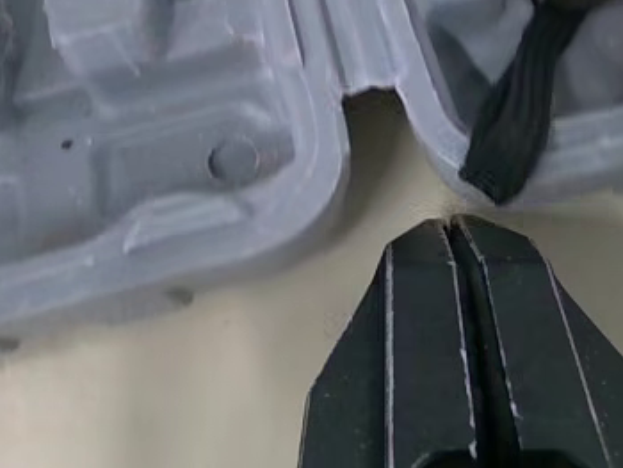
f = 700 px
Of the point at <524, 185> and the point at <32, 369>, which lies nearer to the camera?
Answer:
the point at <524, 185>
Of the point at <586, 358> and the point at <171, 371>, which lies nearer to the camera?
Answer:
the point at <586, 358>
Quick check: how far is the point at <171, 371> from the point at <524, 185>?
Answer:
68 mm
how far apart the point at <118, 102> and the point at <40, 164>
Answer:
16 mm
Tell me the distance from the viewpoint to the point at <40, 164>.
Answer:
113 mm
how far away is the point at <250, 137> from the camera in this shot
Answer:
111 mm
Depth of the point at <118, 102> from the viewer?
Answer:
111 mm
